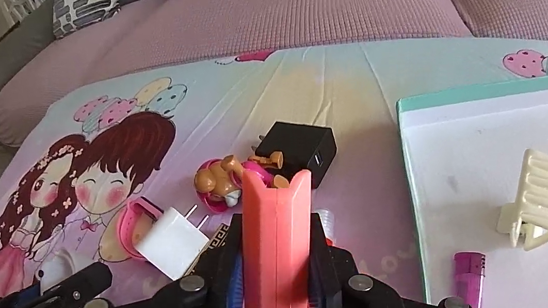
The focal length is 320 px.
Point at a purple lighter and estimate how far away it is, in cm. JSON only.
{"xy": [469, 276], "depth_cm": 14.4}
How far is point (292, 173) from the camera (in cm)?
22.7
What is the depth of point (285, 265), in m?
0.09
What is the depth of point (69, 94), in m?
0.54
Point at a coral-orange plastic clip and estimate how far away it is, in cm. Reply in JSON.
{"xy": [276, 255], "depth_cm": 9.0}
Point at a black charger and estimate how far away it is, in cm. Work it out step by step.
Position in the image: (302, 151)
Endpoints: (264, 137), (332, 162)
Size in the image = √((332 − 264)² + (162 − 137)²) = 72 px
Actual size ≈ 5.7 cm
Depth = focal length × actual size / size in the image = 320 × 5.7 / 72 = 25.3 cm
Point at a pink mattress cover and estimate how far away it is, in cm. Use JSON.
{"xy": [292, 7], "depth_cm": 48.9}
